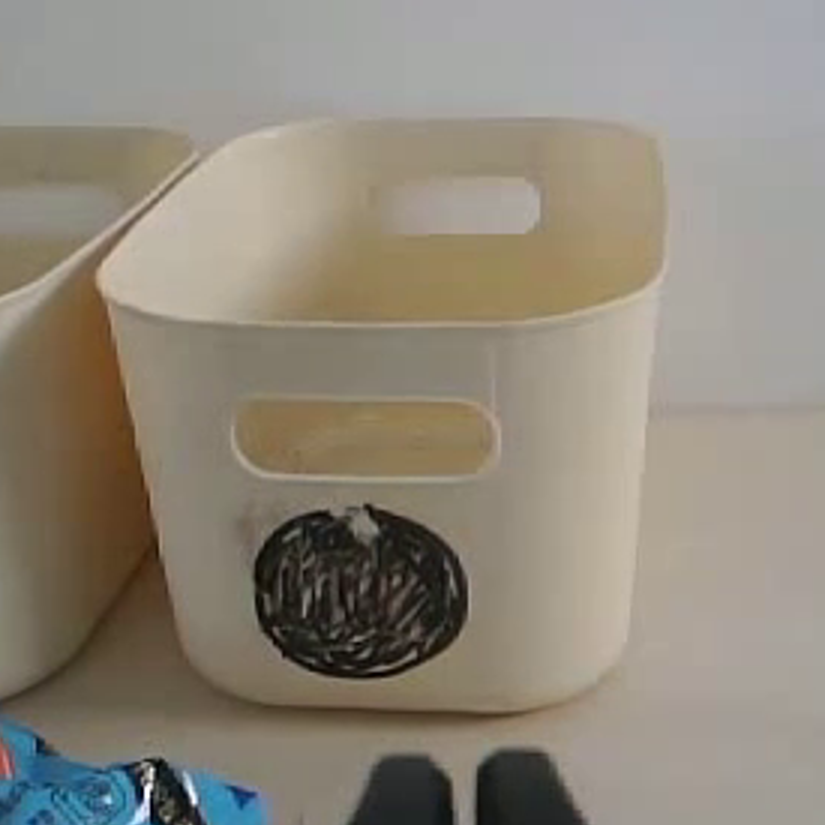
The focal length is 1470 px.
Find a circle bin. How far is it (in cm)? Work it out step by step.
Pixel: (334, 559)
Opposite edges: (133, 415), (646, 415)
Apparent size = 646 - 133 = 513 px
Real size: about 15.6 cm
Distance from the camera = focal length * real size / apparent size = 1470 * 15.6 / 513 = 44.7 cm
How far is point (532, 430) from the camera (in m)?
0.427
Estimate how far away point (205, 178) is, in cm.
56.1
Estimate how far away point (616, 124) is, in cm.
59.5
